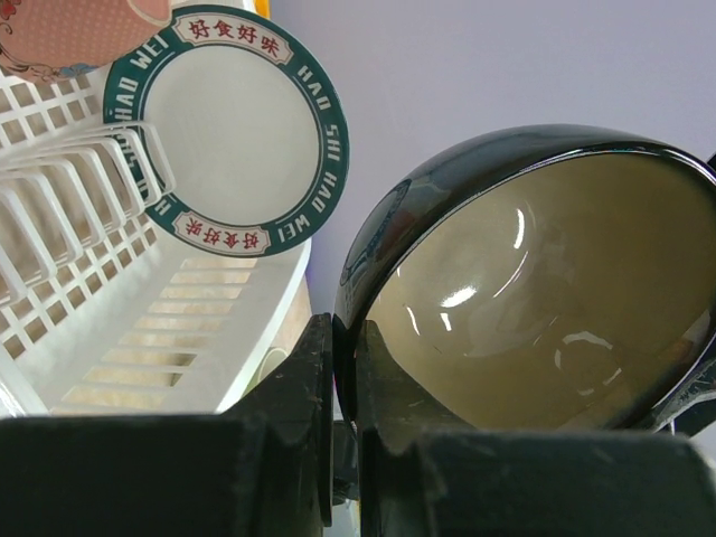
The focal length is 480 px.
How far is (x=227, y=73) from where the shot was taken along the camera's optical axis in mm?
366

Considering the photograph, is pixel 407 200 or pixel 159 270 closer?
pixel 407 200

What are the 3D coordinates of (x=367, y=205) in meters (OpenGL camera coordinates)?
(0.015, 0.106, -0.817)

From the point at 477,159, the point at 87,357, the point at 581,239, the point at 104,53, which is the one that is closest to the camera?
the point at 477,159

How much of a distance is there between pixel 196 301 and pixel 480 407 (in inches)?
11.25

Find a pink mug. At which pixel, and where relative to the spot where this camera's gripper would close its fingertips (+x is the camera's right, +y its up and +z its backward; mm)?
(53, 34), offset (-185, 164, -142)

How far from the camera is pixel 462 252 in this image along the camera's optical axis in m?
0.17

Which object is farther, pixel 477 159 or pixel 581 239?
pixel 581 239

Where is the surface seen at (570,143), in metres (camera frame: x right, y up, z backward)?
(0.049, 0.029, -0.113)

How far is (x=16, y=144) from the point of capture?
31.4 cm

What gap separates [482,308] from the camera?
18.1 cm

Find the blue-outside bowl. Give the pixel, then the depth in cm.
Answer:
(545, 280), 18.3 cm

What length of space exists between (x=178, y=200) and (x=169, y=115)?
0.07 metres

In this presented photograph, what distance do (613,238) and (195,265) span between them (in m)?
0.37

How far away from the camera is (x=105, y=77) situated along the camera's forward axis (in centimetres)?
39.2

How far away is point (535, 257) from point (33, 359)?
0.32 meters

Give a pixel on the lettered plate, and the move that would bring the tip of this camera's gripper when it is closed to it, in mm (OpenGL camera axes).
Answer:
(232, 129), offset (-98, 132, -240)

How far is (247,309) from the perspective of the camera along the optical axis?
0.38m

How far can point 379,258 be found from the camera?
0.12 metres

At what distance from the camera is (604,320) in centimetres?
17.9
